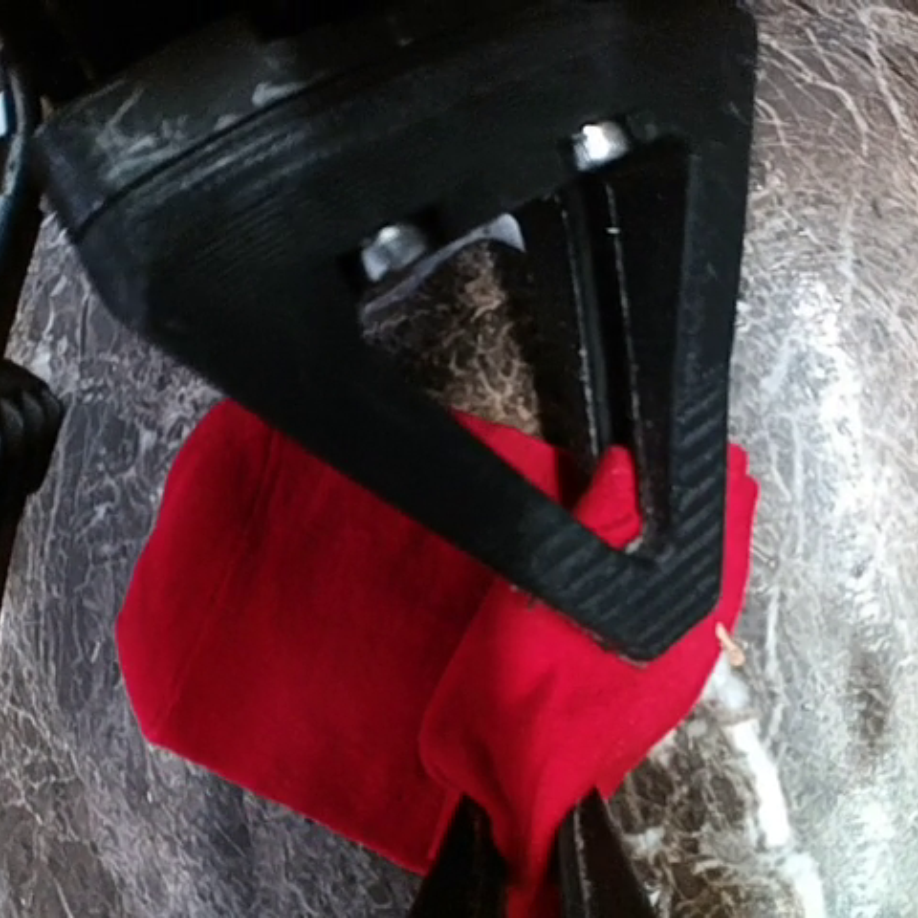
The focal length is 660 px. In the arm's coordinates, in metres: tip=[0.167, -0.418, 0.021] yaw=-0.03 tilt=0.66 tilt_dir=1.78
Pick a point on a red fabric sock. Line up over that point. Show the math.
Red fabric sock: at (316, 651)
Going straight down, the gripper lands at: (529, 804)
Gap right in the image ≈ -0.040 m
Gap up in the image ≈ 0.023 m
Image right, in the arm's axes = (cos(yaw), sin(yaw)) = (cos(-0.03), sin(-0.03)) = (1.000, -0.030)
Image up, in the arm's axes = (-sin(yaw), cos(yaw)) = (0.030, 1.000)
Move = gap right * image right + gap up * image up = -0.040 * (1.000, -0.030) + 0.023 * (0.030, 1.000) = (-0.039, 0.024) m
Target = tip + move = (0.167, -0.418) + (-0.039, 0.024) = (0.128, -0.394) m
Distance to move = sqrt((-0.039)^2 + 0.024^2) = 0.046 m
Already lined up (within 0.02 m)? 0.046 >= 0.02, so no
